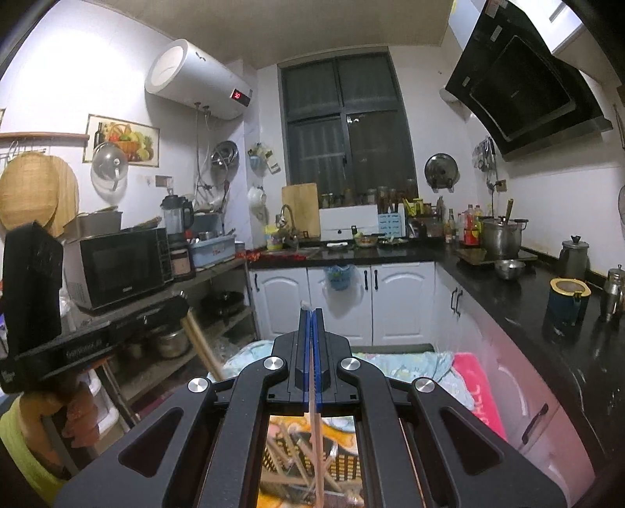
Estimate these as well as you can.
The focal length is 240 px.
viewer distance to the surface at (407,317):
4.7 ft
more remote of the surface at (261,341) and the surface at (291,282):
The surface at (291,282)
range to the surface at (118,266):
2.4 ft
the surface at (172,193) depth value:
4.6 ft
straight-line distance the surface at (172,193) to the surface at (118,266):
2.8 ft
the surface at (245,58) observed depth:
5.6 ft
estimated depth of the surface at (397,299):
4.7 ft
